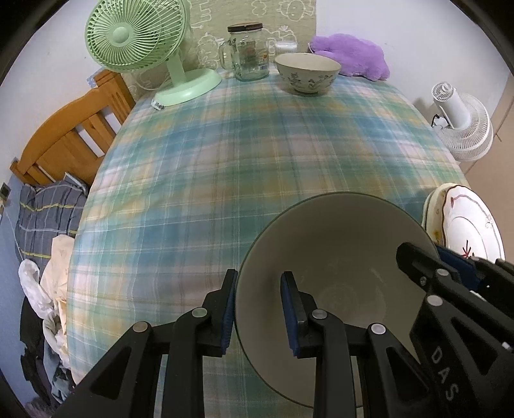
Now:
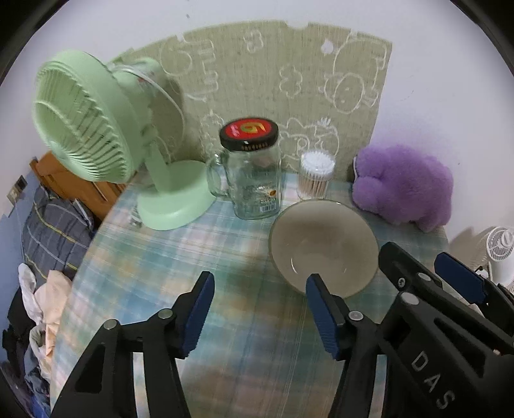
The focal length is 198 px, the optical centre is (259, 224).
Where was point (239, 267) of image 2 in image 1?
[255, 95]
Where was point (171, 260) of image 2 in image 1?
[201, 107]
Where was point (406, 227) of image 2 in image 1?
[359, 78]
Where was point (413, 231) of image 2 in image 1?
[365, 80]
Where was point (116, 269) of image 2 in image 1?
[149, 133]
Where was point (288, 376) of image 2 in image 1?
[321, 131]
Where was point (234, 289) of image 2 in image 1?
[257, 103]
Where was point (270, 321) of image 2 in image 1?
[291, 109]
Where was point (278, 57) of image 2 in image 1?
out of view
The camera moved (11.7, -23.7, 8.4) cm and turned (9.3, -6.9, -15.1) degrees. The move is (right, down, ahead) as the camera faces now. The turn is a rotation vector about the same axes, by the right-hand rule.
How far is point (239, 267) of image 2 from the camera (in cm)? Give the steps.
In image 1: (255, 95)
Lens distortion: too large to triangulate
Depth ≈ 26.4 cm
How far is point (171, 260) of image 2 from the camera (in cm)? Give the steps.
In image 1: (201, 107)
Lens distortion: too large to triangulate
Depth ≈ 27.2 cm
